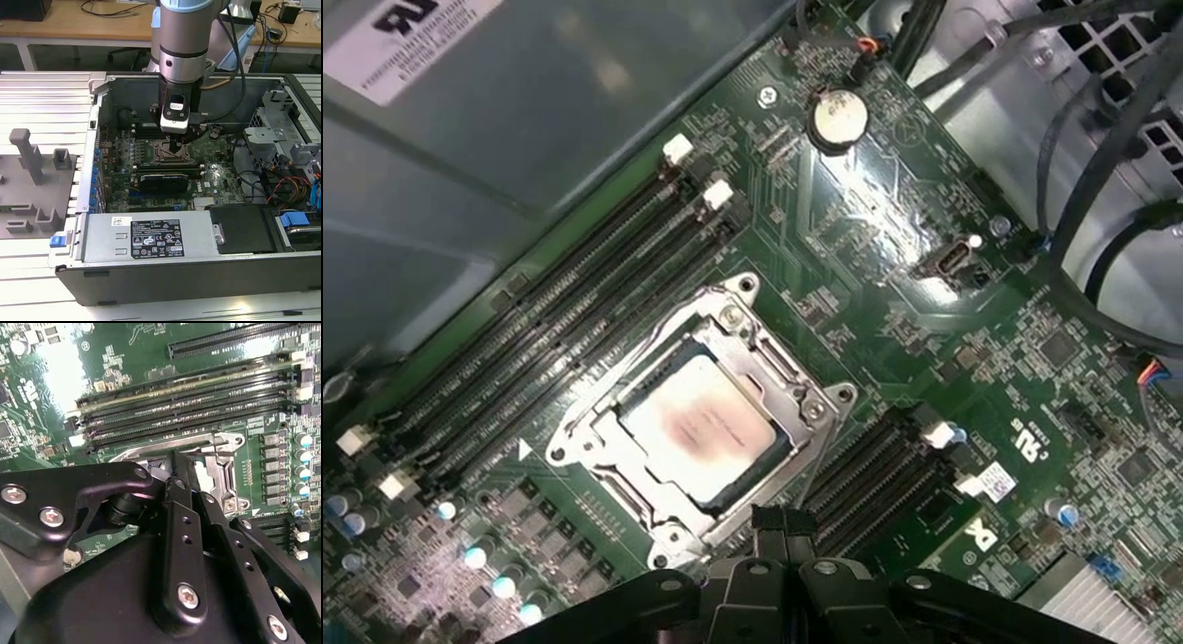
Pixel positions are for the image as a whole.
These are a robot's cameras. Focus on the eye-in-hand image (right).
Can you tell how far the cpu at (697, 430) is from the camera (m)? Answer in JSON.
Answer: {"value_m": 0.194}
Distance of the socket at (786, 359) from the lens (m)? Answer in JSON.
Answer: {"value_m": 0.198}
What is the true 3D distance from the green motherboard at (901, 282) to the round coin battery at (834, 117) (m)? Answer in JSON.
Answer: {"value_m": 0.067}
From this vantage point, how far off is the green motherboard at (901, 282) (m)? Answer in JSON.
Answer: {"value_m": 0.204}
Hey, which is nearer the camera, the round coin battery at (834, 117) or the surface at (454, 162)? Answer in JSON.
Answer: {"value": "surface at (454, 162)"}
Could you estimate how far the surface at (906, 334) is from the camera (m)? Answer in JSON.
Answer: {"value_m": 0.205}
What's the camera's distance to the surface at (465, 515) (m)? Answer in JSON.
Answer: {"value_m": 0.199}
